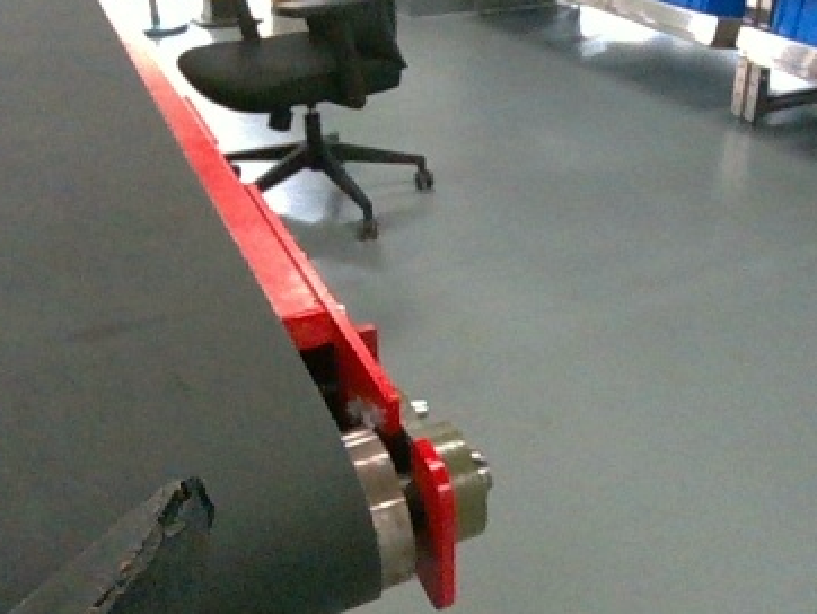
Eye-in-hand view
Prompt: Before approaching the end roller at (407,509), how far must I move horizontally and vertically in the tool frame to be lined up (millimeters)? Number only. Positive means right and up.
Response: -53, -242

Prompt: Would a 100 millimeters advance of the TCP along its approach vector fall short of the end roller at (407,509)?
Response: Yes

